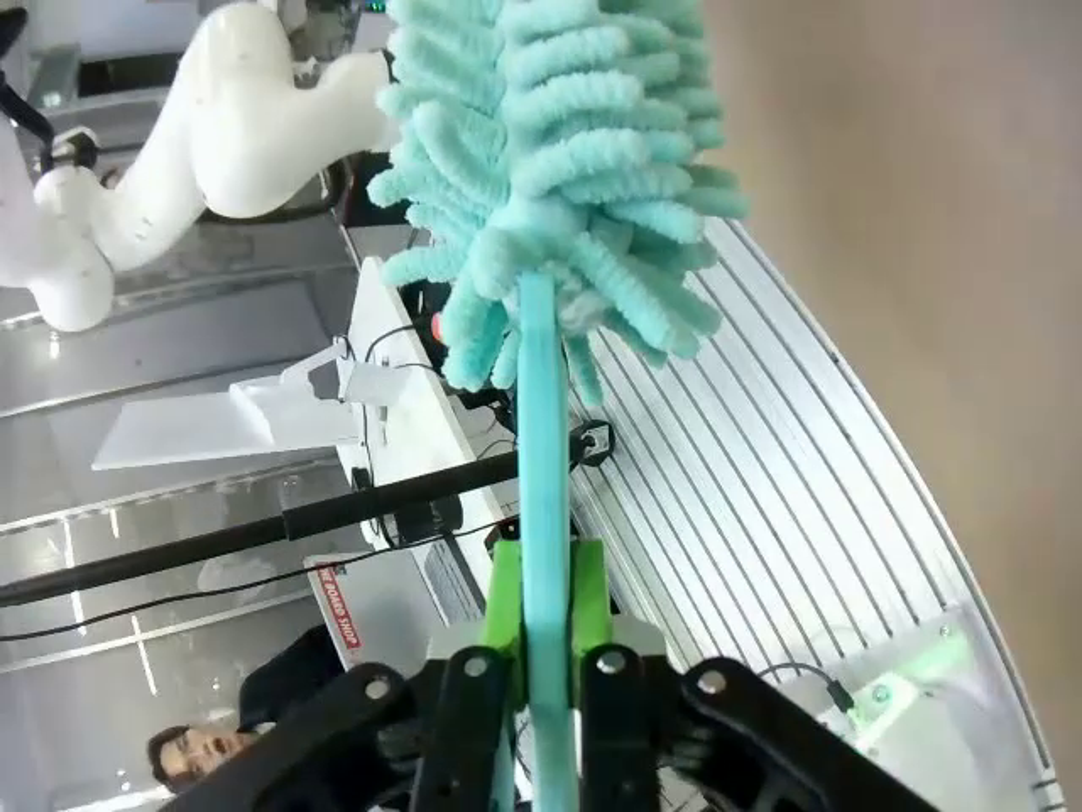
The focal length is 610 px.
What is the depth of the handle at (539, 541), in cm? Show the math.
True span ≈ 1.0 cm
Endpoints: (521, 542), (570, 541)
Apparent span = √((570 - 521)² + (542 - 541)²) = 49 px
Distance = focal length · true span / apparent span = 610 · 1.0 / 49 = 12.4 cm
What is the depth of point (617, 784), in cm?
7.5
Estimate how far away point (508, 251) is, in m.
0.11
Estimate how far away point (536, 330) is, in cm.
11.6
